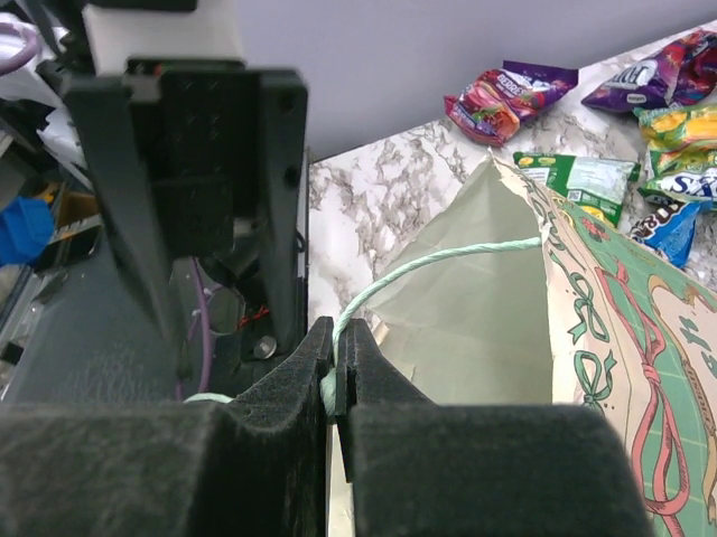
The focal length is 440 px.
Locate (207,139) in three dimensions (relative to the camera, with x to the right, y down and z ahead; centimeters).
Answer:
(-6.8, -5.8, 19.5)

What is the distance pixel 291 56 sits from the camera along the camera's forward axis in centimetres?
62.0

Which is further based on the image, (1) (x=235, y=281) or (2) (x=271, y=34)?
(2) (x=271, y=34)

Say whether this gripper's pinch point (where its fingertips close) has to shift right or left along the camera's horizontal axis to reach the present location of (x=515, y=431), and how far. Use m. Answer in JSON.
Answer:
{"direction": "right", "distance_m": 0.019}

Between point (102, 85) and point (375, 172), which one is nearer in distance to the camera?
point (102, 85)

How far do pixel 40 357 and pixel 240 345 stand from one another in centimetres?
38.1

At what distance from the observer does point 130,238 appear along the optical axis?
176mm

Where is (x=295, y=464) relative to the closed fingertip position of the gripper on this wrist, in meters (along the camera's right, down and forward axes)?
(-0.001, 0.004, -0.099)

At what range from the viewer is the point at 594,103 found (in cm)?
55.2

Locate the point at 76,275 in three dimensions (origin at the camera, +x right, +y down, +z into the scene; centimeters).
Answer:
(-51.0, 0.9, 78.5)

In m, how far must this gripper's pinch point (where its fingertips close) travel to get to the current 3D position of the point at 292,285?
0.06

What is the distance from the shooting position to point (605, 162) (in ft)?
1.52

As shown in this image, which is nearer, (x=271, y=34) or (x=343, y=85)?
(x=271, y=34)

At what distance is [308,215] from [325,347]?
54.8cm

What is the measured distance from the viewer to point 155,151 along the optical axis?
0.19 meters

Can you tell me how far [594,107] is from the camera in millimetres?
559

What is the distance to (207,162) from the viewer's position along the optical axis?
0.20 m

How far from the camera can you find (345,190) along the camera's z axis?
65.0cm

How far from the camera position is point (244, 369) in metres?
0.52

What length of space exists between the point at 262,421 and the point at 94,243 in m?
0.90

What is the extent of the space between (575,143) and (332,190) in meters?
0.33

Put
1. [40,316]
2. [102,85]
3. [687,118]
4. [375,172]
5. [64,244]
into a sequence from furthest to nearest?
[64,244]
[40,316]
[375,172]
[687,118]
[102,85]

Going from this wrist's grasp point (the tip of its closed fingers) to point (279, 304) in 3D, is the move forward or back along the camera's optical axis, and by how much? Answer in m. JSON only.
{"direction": "forward", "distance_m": 0.050}

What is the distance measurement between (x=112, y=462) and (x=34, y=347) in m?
0.85

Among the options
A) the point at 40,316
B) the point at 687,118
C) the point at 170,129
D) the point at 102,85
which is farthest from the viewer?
the point at 40,316

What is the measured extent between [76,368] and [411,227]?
52.1 centimetres

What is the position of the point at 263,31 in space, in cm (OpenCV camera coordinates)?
(-13.1, -32.3, 59.2)
